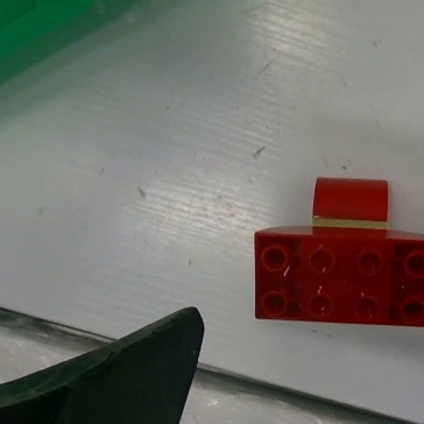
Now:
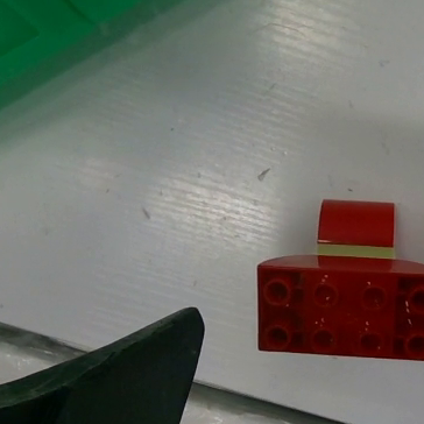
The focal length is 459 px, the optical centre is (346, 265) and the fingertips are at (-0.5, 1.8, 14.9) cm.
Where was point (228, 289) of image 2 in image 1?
[224, 268]
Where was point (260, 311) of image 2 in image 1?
[257, 278]
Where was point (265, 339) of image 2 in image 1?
[261, 306]
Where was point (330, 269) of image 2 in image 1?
[326, 237]
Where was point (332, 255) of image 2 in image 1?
[328, 226]
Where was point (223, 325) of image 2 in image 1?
[219, 305]
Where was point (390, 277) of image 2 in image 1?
[386, 243]
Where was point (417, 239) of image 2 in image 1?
[411, 219]
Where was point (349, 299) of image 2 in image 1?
[345, 264]
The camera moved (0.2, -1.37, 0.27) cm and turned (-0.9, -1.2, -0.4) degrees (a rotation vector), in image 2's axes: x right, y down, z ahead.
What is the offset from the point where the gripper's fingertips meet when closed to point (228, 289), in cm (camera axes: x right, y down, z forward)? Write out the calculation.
Same point in image 1: (224, 268)
Lens distortion: small
Without the rotation = (224, 268) rotated by (0.9, 1.2, 0.4) degrees = (234, 260)
Parallax in y = 260 - 289 = -29 px
Pixels from centre = 260 - 265 = -5 px
Depth = (focal length × move down - pixels from centre × move ahead) / parallax = (459 × (-1.37) - (-5) × 0.27) / (-29) = (-628.83 - (-1.35)) / (-29) = -627.48 / (-29) = 21.6 cm
Right of the camera = (x - centre x) × depth / focal length = (228 - 346) × 21.6 / 459 = -5.6 cm
Down from the camera = (y - centre y) × depth / focal length = (289 - 265) × 21.6 / 459 = 1.1 cm
Offset = (right, down, depth) - fingertips = (-5.6, 1.1, 21.6) - (-0.5, 1.8, 14.9) = (-5.1, -0.7, 6.7) cm
Between the fingers? no
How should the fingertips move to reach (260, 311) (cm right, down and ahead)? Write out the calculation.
Same point in image 1: (257, 278)
Lens distortion: small
Without the rotation = (257, 278) rotated by (0.9, 1.2, 0.4) degrees = (267, 270)
Parallax in y = 270 - 311 = -41 px
Pixels from centre = 270 - 265 = 5 px
Depth = (focal length × move down - pixels from centre × move ahead) / parallax = (459 × (-1.37) - 5 × 0.27) / (-41) = (-628.83 - 1.35) / (-41) = -630.18 / (-41) = 15.4 cm
Right of the camera = (x - centre x) × depth / focal length = (260 - 346) × 15.4 / 459 = -2.9 cm
Down from the camera = (y - centre y) × depth / focal length = (311 - 265) × 15.4 / 459 = 1.5 cm
Offset = (right, down, depth) - fingertips = (-2.9, 1.5, 15.4) - (-0.5, 1.8, 14.9) = (-2.4, -0.3, 0.5) cm
Between the fingers? maybe
